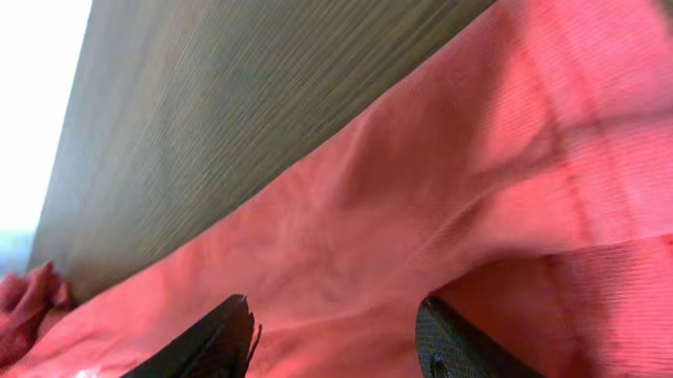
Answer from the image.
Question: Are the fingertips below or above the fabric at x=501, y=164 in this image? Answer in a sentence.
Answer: The fingertips appear below the fabric at x=501, y=164 in the image.

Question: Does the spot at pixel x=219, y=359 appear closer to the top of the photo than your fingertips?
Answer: No.

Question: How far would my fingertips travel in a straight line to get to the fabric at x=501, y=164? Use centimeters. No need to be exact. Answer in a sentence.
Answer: From the end effector fingertips to the fabric at x=501, y=164 it is 6 cm.

